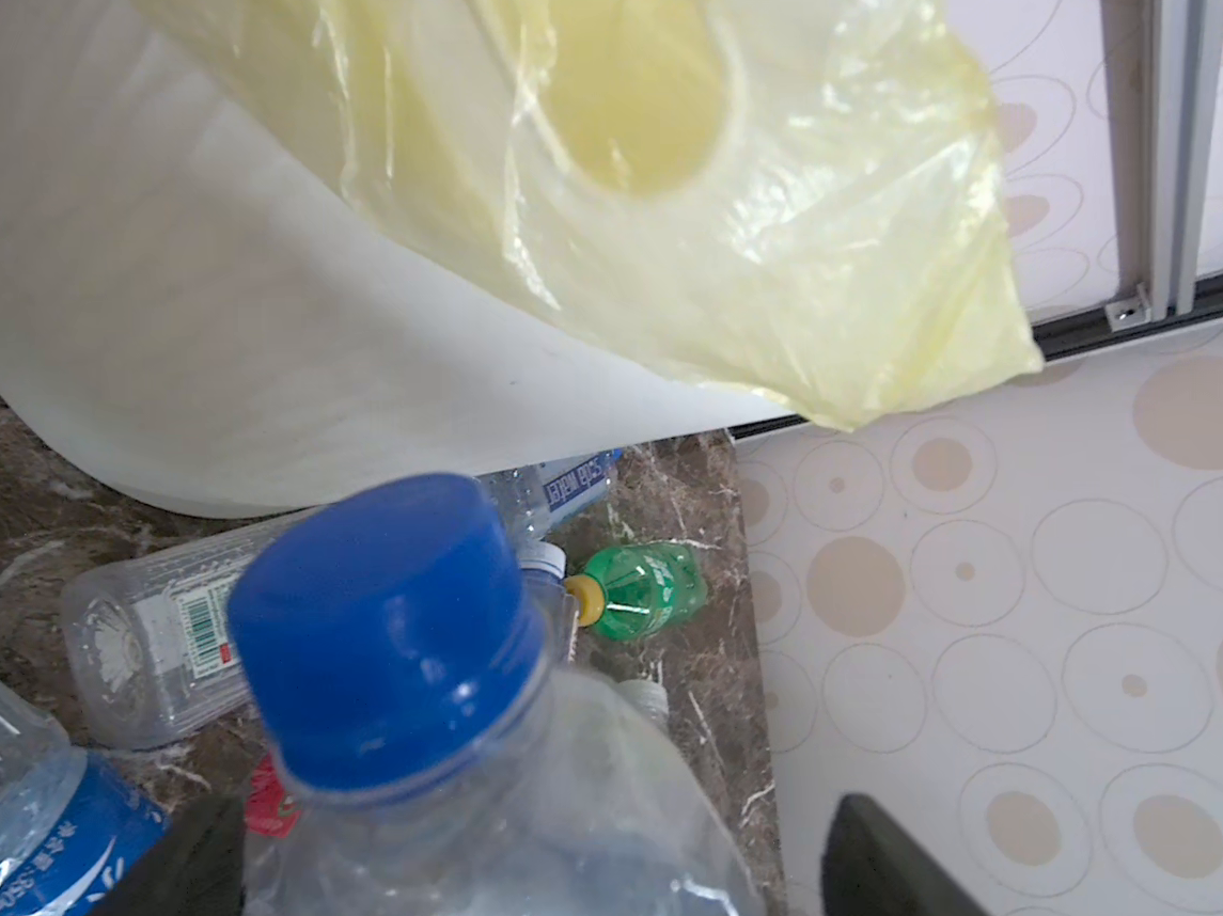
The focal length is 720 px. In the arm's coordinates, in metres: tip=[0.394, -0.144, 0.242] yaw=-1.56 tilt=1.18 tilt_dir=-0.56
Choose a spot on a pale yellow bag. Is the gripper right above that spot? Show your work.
Pale yellow bag: pixel (573, 14)
Going straight down, the gripper lands at: (525, 840)
Error right in the image ~ -0.025 m (measured parallel to the ground, though from here the point appears right of the landing spot)
Error up in the image ~ 0.099 m
Image right, in the arm's axes = (cos(yaw), sin(yaw)) = (cos(-1.56), sin(-1.56)) = (0.011, -1.000)
Image up, in the arm's axes = (-sin(yaw), cos(yaw)) = (1.000, 0.011)
Move = error right * image right + error up * image up = -0.025 * (0.011, -1.000) + 0.099 * (1.000, 0.011) = (0.099, 0.026) m
New position = tip + move = (0.394, -0.144) + (0.099, 0.026) = (0.493, -0.118) m
Distance to move = sqrt(0.099**2 + 0.026**2) = 0.102 m
Lined up (within 0.02 m)? 0.102 >= 0.02, so no
